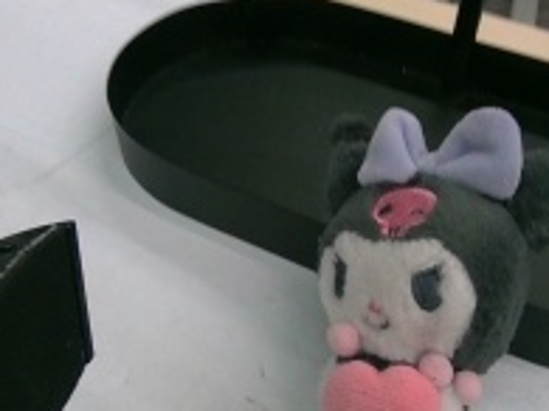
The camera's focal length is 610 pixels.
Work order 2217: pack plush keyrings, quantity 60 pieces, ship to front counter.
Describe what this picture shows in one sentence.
A dark grey and white plush character with a purple bow and a pink heart sits on a pale surface in front of a black tray with a rounded end.
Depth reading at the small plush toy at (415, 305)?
6.2 inches.
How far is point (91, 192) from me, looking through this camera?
10.8 inches.
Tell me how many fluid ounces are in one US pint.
There are 16 US fluid ounces in one US pint.
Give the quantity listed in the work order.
60 pieces
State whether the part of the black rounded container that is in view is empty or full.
It looks empty
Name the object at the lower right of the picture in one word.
Plush
